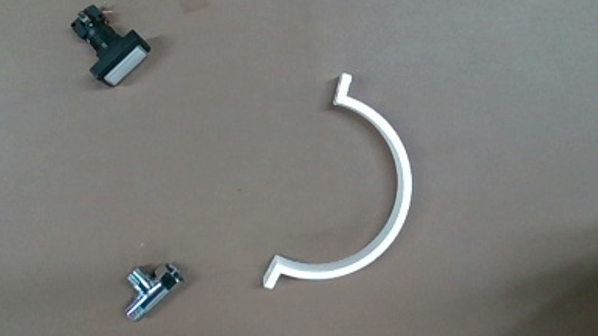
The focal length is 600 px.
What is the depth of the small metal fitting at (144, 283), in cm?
52.9
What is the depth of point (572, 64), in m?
0.504
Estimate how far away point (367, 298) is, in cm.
53.5
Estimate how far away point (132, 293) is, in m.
0.544
